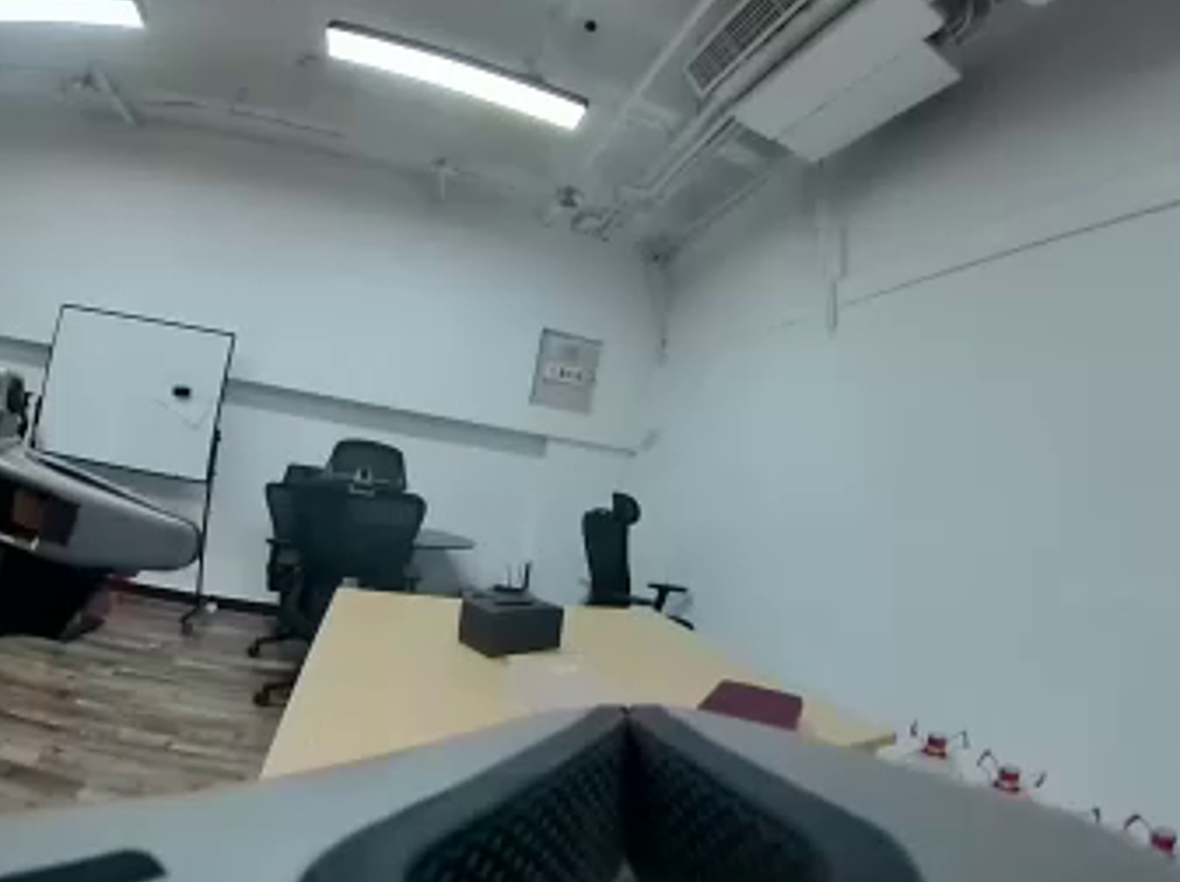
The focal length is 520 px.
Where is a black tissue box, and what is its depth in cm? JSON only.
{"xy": [498, 624], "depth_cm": 103.4}
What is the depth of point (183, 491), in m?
2.592
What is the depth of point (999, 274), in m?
1.570
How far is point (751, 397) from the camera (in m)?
2.812
